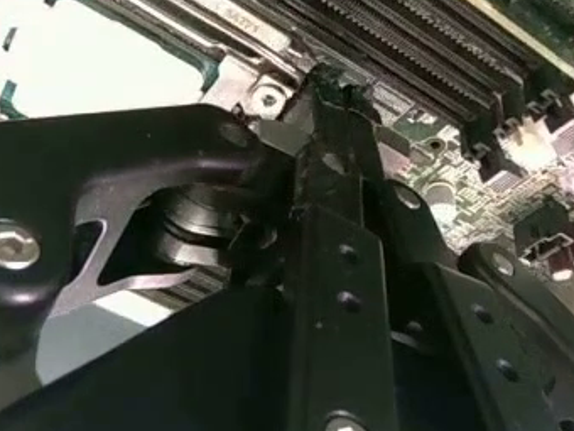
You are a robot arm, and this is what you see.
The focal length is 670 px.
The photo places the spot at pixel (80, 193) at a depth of 3.3 inches.
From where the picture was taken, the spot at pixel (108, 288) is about 4.0 inches away.
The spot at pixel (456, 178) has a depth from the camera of 7.2 inches.
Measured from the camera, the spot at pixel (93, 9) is 5.7 inches away.
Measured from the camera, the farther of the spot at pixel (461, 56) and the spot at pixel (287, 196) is the spot at pixel (461, 56).
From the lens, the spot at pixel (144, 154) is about 3.7 inches away.
